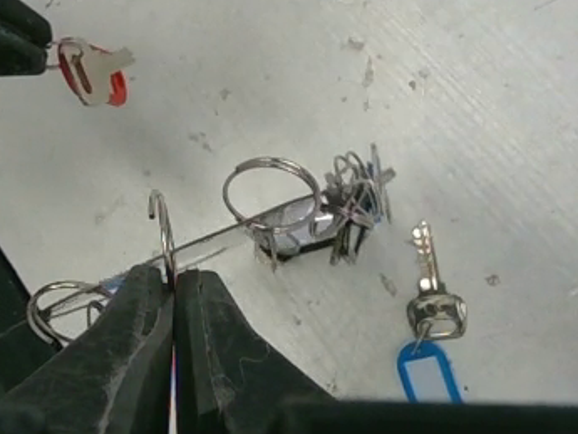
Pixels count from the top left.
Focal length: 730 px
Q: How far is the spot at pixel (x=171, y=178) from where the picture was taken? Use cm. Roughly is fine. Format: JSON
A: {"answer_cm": 37}
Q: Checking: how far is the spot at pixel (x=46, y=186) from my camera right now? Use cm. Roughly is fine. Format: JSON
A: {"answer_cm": 38}
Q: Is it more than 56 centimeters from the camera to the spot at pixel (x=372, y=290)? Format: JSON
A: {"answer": false}
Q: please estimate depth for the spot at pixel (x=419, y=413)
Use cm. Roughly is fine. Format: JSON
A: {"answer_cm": 4}
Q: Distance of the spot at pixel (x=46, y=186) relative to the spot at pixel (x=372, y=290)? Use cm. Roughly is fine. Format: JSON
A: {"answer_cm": 18}
